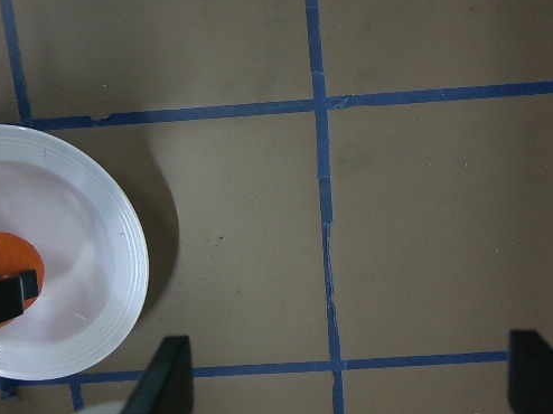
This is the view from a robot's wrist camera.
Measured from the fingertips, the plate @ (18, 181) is 37.5 cm away.
